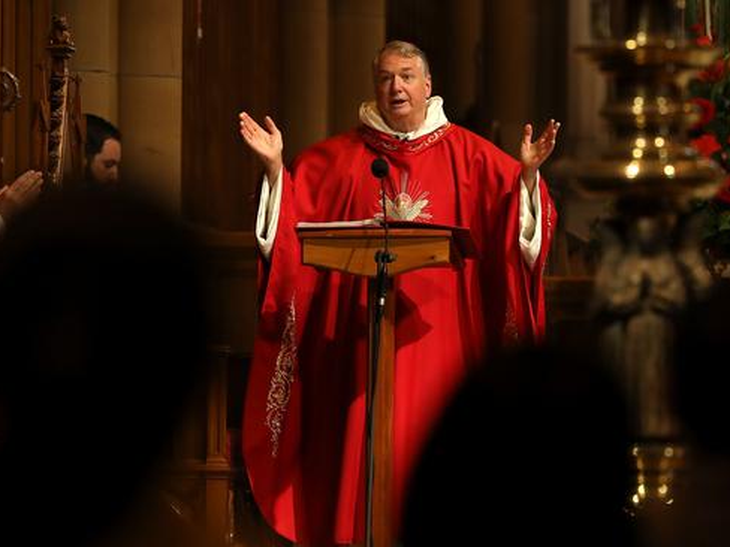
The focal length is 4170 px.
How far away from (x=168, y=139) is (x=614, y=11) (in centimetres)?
1424

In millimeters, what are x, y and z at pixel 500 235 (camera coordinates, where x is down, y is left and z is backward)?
(-133, -472, -14537)

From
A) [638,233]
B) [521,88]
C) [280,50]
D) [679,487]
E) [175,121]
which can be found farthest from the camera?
[521,88]

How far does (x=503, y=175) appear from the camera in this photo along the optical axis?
48.4 feet

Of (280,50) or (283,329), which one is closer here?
(283,329)

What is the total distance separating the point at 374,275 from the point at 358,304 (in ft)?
5.17

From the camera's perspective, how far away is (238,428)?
54.0 ft

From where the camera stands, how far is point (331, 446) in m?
14.8

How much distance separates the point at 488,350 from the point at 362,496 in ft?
36.0

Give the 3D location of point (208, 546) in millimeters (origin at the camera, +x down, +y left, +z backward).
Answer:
(233, 133, -3555)

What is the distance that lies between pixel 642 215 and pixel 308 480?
995 centimetres

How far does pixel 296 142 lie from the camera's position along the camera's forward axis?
2410cm

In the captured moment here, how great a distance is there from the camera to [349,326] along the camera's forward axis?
579 inches

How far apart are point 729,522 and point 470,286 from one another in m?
11.1

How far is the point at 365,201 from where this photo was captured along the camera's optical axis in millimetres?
14719

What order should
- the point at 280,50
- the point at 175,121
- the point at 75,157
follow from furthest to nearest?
the point at 280,50
the point at 175,121
the point at 75,157

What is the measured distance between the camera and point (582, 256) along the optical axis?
22.9 m

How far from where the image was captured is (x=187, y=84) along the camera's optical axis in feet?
65.4

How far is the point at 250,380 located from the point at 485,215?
1011 mm

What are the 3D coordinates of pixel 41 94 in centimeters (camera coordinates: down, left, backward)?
(-75, 136, -1754)

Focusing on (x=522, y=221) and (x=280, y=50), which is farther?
(x=280, y=50)

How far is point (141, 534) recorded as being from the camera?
351 cm

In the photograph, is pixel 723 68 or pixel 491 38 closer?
pixel 723 68
